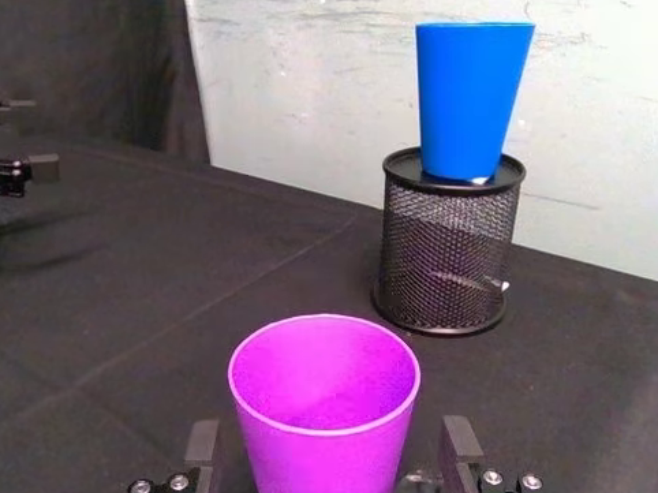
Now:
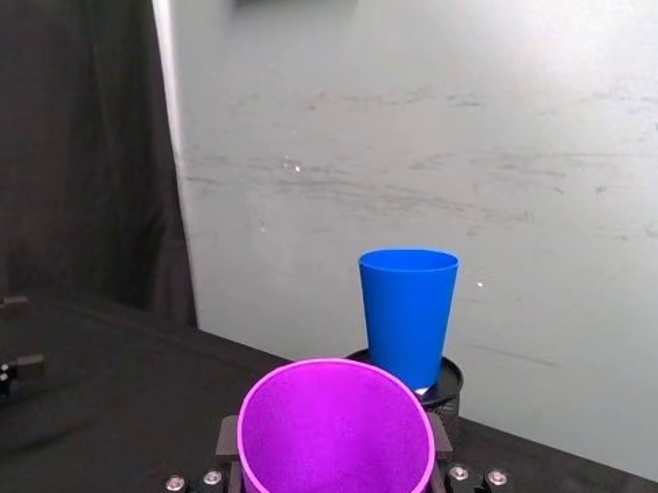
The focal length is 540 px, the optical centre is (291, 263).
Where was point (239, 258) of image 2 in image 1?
[257, 108]
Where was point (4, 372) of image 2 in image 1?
[17, 168]
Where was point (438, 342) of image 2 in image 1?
[503, 123]
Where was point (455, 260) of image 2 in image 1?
[530, 26]
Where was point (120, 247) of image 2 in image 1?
[131, 94]
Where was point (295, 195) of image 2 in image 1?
[319, 31]
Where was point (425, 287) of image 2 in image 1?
[496, 49]
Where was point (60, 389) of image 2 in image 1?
[78, 216]
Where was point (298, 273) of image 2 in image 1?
[320, 121]
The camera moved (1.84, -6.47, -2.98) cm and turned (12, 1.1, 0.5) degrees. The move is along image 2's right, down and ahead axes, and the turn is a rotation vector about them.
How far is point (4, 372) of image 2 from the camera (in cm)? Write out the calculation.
Match in image 1: (17, 168)
Lens distortion: small
With the camera's turn undone = (17, 168) rotated by (-12, -1.1, -0.5) degrees = (7, 284)
Parallax in y = 284 - 372 = -88 px
Pixels from centre = 284 - 263 = 21 px
Depth = (focal length * move down - pixels from centre * move ahead) / parallax = (540 * (-6.47) - 21 * (-2.98)) / (-88) = (-3493.8 - (-62.58)) / (-88) = -3431.22 / (-88) = 39.0 cm
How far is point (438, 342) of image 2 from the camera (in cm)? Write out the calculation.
Match in image 1: (503, 123)
Lens distortion: small
With the camera's turn undone = (503, 123) rotated by (-12, -1.1, -0.5) degrees = (484, 238)
Parallax in y = 238 - 342 = -104 px
Pixels from centre = 238 - 263 = -25 px
Depth = (focal length * move down - pixels from centre * move ahead) / parallax = (540 * (-6.47) - (-25) * (-2.98)) / (-104) = (-3493.8 - 74.5) / (-104) = -3568.3 / (-104) = 34.3 cm
